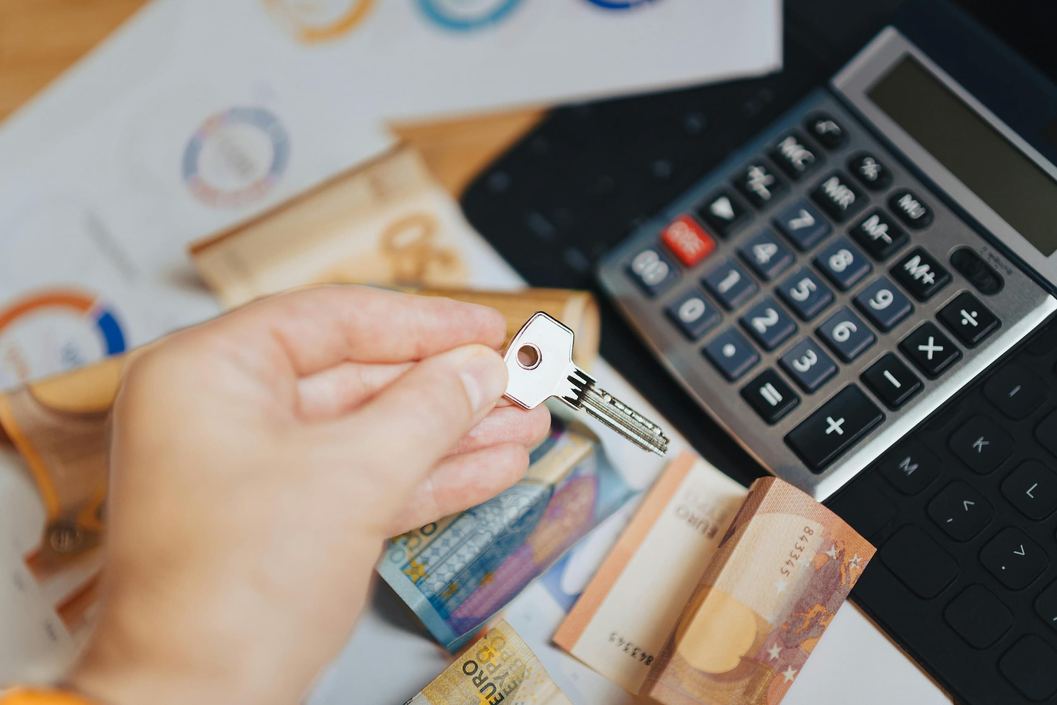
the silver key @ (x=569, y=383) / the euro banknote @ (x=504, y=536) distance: 50 mm
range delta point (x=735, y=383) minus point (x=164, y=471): 66 mm
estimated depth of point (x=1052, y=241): 247 mm
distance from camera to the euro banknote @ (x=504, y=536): 253 mm
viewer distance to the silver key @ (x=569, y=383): 236 mm
